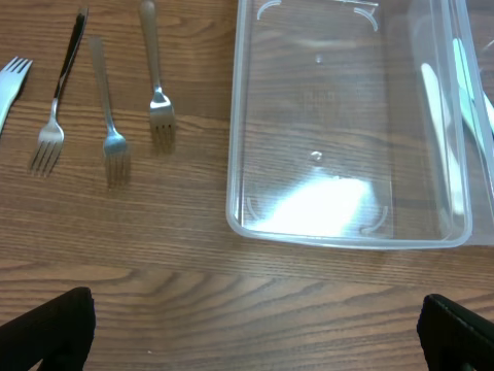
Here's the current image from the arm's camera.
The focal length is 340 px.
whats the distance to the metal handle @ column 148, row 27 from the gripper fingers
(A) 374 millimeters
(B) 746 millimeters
A
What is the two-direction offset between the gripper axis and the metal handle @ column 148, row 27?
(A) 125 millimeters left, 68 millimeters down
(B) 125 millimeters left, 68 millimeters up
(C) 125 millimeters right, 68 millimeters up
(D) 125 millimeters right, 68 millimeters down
B
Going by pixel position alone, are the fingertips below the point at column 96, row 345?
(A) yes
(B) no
B
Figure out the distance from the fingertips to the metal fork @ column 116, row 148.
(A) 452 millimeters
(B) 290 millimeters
B
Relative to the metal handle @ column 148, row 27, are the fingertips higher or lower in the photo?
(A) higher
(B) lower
B
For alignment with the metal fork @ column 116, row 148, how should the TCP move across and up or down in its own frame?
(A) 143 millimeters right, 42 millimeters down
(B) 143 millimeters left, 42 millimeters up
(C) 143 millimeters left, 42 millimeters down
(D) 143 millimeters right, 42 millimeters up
C
